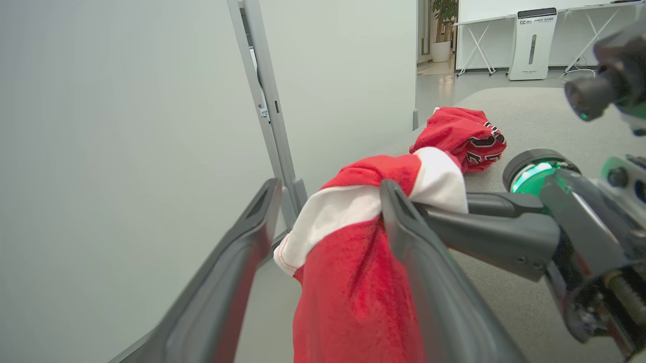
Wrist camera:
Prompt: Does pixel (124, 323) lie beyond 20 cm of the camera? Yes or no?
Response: yes

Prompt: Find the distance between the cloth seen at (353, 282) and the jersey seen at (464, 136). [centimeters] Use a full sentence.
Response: The direct distance between the cloth seen at (353, 282) and the jersey seen at (464, 136) works out to 36.6 cm.

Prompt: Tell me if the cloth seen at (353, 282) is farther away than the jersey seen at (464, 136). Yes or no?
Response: no

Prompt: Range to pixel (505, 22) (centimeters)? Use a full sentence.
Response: Pixel (505, 22) lies at roughly 290.5 cm from the camera.

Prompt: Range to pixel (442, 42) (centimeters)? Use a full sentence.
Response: Pixel (442, 42) appears at a camera distance of 425.7 cm.

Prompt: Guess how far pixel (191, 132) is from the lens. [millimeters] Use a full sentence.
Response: Pixel (191, 132) is at a depth of 562 mm.

